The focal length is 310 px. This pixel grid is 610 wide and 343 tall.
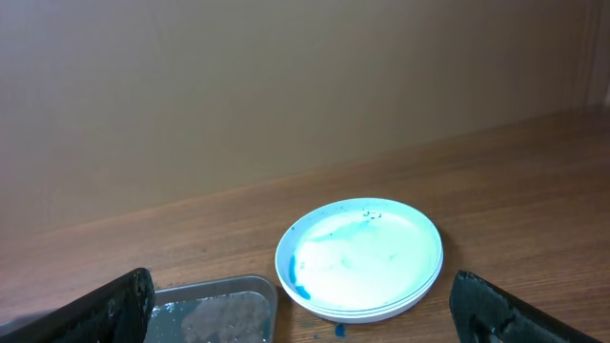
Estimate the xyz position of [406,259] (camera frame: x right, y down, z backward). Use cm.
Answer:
(11.4, 9.7, -33.6)

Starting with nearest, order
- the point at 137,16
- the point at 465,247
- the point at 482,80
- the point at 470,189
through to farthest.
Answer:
the point at 465,247 < the point at 470,189 < the point at 137,16 < the point at 482,80

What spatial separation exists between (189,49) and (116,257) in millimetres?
373

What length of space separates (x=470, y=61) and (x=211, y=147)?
1.657 ft

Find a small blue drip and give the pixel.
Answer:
[337, 330]

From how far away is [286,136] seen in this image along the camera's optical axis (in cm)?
60.2

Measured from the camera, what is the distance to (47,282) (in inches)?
19.51

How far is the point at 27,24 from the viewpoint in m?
0.507

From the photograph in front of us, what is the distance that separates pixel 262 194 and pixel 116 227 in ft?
1.013

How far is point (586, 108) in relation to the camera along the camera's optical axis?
22.88 inches

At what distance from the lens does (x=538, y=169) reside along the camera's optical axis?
44.6cm

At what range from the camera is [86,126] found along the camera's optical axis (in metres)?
0.587

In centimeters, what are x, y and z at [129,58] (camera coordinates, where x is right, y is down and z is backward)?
(-30.2, -19.5, -53.5)

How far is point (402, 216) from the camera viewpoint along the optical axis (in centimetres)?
38.8

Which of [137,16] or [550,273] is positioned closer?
[550,273]

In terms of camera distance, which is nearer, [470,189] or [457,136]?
[470,189]

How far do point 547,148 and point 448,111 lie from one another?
0.550ft

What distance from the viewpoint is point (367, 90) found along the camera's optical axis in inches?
22.26
